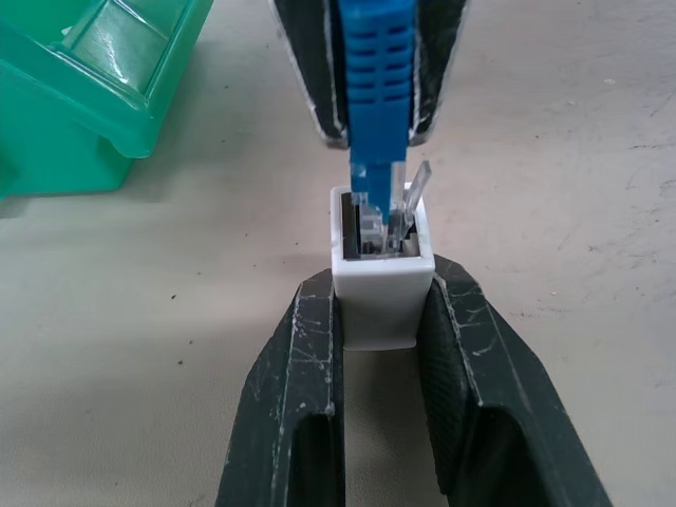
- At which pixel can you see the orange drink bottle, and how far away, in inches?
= Orange drink bottle not visible.
- Depth to pixel 605,124, please. (Unit: inches) No need to be exact. Leave out the unit.
= 5
- From the camera's point of view, is pixel 269,280 more than 6.9 in away? Return a boolean.
= False
- Does this frame include the white coupler? Return a boolean.
= True
